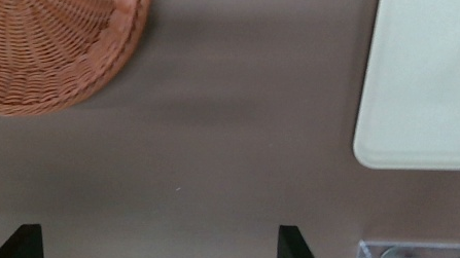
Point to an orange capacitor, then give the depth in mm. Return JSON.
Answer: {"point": null, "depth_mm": null}
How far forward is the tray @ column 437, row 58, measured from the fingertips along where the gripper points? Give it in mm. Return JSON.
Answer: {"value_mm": 293}
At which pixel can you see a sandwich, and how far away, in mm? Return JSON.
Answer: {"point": null, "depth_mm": null}
